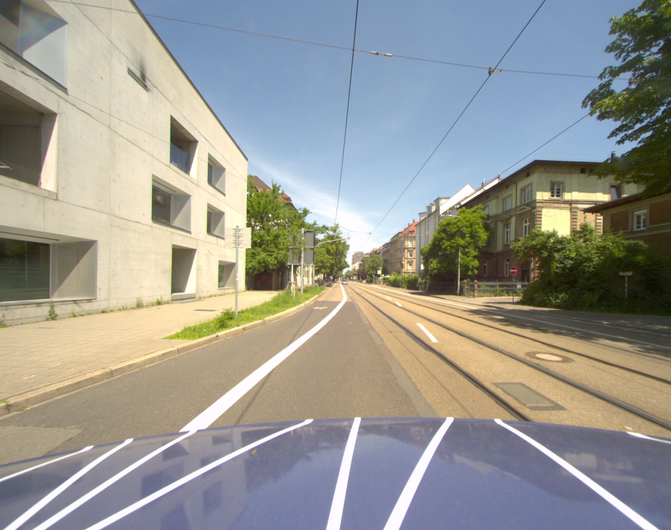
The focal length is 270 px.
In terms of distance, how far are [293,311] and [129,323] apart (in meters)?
6.32

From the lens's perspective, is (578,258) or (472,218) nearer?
(578,258)

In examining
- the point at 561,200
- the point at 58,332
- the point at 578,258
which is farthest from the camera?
the point at 561,200

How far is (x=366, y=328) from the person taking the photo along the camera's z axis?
8.97 meters

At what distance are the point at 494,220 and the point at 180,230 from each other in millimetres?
32357

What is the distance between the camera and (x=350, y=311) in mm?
13931

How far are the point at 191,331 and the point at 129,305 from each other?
18.7 feet

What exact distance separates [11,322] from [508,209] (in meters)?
36.9

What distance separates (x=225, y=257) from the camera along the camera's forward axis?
70.3 feet

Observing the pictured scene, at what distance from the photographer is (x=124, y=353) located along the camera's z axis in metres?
6.23

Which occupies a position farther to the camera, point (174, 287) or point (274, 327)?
point (174, 287)

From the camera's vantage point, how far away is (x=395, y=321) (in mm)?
10273

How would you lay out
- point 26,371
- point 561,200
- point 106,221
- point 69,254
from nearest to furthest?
point 26,371 < point 69,254 < point 106,221 < point 561,200

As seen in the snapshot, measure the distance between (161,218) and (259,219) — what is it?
16.1 m

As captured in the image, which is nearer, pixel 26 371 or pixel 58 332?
pixel 26 371

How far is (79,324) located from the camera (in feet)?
30.6

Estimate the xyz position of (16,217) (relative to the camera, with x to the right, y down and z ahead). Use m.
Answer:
(-8.63, -1.25, 8.34)

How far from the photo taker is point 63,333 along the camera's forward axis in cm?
798

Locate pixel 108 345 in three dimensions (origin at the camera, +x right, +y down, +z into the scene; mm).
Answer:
(-5310, 1940, 6845)

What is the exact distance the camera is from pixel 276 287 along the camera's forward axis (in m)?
30.4

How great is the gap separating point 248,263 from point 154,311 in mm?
14426

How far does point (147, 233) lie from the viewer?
525 inches

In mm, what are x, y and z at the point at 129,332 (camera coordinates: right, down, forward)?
(-5810, 1968, 8231)
